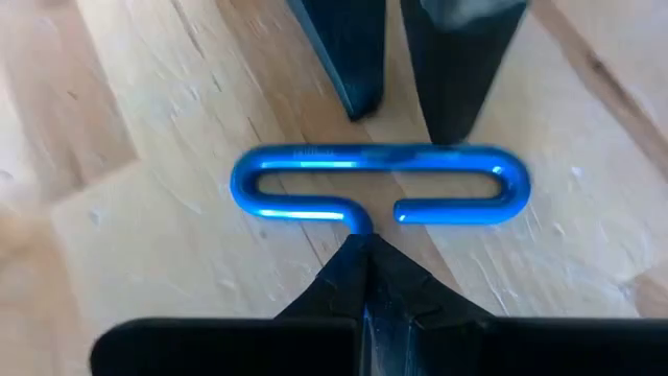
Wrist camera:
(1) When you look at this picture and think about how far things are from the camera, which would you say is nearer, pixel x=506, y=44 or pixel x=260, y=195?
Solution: pixel x=506, y=44
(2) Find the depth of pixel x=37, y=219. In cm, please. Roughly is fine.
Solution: around 14cm
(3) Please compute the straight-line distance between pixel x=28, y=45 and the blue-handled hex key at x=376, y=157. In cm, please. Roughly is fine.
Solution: around 17cm
